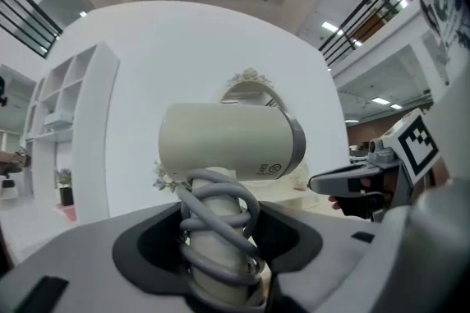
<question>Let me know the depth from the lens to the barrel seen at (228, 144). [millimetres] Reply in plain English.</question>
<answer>From the viewpoint of this photo, the barrel seen at (228, 144) is 94 millimetres away.</answer>
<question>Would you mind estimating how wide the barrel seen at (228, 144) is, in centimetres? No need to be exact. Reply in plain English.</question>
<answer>The barrel seen at (228, 144) measures 6 centimetres across.</answer>
